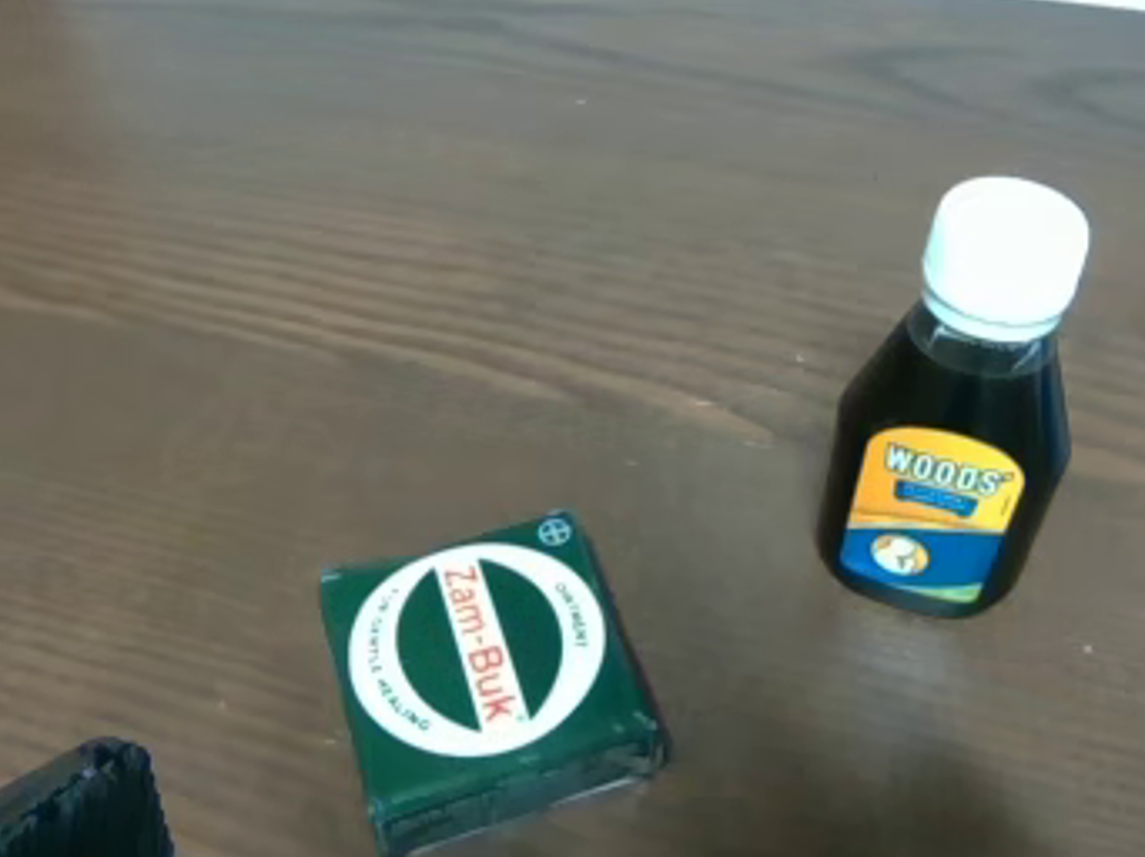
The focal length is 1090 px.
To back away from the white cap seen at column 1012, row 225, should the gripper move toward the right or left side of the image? Left.
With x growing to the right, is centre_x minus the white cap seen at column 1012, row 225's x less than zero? Yes.
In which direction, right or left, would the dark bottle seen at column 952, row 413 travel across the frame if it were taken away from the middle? Right.
